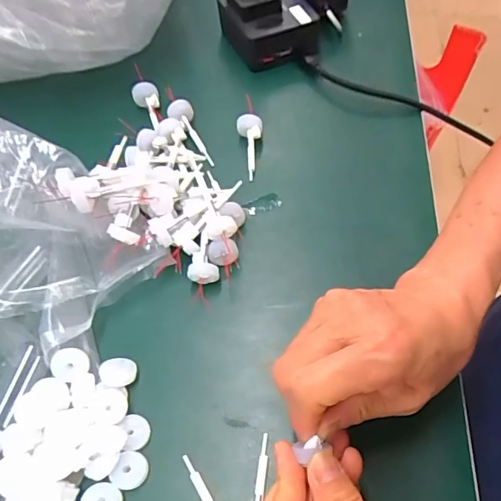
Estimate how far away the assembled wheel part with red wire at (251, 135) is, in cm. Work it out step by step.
Edges: (247, 95), (252, 181)
Physical size ≈ 7.0 cm
Size in pixels = √((252 − 247)² + (181 − 95)²) = 86 px
Focal length ≈ 470 px
Depth = focal length × physical size ÷ size in pixels = 470 × 7.0 ÷ 86 = 38.3 cm
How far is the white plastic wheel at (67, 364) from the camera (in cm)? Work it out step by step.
Edges: (49, 364), (90, 364)
Physical size ≈ 2.5 cm
Size in pixels = 90 − 49 = 41 px
Depth = focal length × physical size ÷ size in pixels = 470 × 2.5 ÷ 41 = 28.7 cm
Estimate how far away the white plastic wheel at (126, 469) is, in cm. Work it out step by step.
Edges: (128, 451), (128, 491)
Physical size ≈ 2.3 cm
Size in pixels = 491 − 451 = 40 px
Depth = focal length × physical size ÷ size in pixels = 470 × 2.3 ÷ 40 = 27.0 cm
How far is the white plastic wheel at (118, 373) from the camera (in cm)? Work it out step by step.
Edges: (98, 373), (137, 373)
Physical size ≈ 2.4 cm
Size in pixels = 137 − 98 = 39 px
Depth = focal length × physical size ÷ size in pixels = 470 × 2.4 ÷ 39 = 28.9 cm
